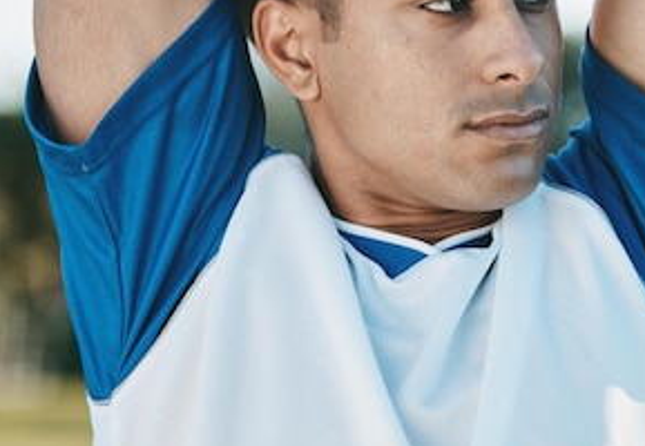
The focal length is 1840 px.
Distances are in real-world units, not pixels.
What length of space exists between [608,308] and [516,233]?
0.12m

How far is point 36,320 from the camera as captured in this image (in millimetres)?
26752

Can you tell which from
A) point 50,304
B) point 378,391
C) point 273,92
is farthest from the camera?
point 50,304

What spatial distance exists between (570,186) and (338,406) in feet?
1.22

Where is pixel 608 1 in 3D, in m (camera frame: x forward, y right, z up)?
(1.82, 0.28, 0.22)

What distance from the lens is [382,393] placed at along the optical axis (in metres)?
1.62

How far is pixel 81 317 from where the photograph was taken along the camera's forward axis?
5.85ft

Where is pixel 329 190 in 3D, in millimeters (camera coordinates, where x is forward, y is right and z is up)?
(1909, 7, 33)

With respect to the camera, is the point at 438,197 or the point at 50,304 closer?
the point at 438,197

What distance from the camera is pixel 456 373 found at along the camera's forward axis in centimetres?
168

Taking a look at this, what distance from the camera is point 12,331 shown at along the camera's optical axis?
26672 mm

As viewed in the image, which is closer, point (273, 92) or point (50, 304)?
point (273, 92)

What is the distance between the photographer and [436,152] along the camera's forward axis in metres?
1.72

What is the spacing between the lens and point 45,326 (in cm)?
2684

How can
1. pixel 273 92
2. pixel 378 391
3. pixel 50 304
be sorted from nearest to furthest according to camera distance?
1. pixel 378 391
2. pixel 273 92
3. pixel 50 304

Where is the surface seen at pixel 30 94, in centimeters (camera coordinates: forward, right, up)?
(181, -28, 13)

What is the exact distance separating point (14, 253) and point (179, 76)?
83.8ft

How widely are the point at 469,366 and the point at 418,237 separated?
0.22 m

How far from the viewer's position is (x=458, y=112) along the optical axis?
1.70 m

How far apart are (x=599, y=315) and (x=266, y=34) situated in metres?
0.46

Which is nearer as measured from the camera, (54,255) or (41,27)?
(41,27)

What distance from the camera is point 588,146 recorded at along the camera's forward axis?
1.90 meters

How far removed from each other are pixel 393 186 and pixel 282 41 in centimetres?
19
